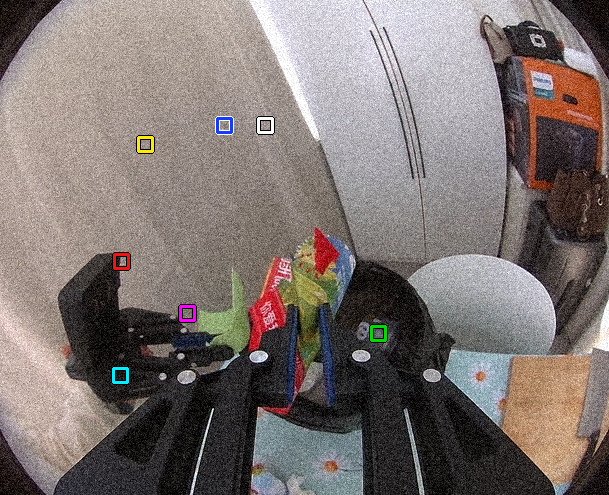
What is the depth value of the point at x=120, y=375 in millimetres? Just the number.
132

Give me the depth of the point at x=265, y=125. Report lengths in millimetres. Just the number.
843

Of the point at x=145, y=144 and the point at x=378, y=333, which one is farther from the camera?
point at x=145, y=144

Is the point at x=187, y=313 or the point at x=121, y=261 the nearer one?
point at x=121, y=261

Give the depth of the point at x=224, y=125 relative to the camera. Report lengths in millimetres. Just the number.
690

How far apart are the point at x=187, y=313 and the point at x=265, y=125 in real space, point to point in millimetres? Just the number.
758

